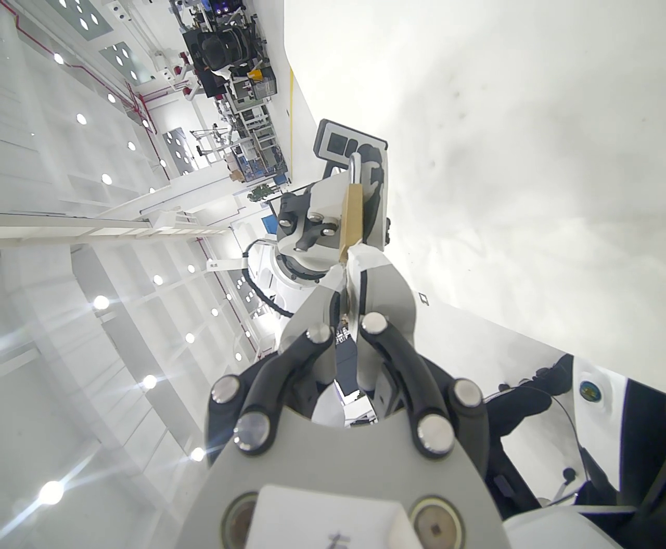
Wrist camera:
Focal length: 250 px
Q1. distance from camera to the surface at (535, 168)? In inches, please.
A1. 6.5

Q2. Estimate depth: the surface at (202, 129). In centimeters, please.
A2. 564.2

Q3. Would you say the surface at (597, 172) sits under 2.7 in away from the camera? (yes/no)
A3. no

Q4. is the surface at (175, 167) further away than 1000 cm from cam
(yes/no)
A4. no

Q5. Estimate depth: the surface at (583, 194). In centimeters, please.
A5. 14.4

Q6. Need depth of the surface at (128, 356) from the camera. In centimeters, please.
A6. 321.8

